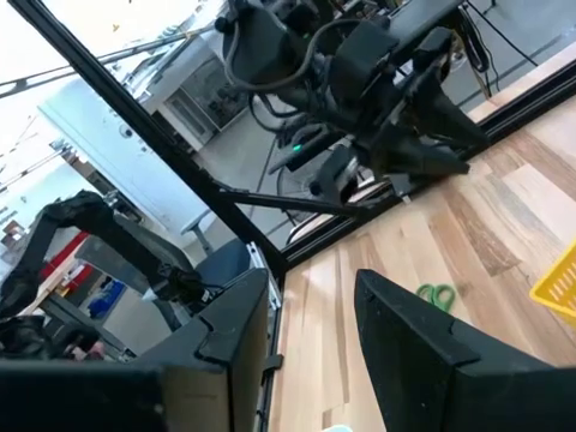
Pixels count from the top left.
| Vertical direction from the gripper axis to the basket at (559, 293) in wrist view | down |
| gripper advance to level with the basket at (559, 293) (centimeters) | 22.8 |
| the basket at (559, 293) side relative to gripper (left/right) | right |
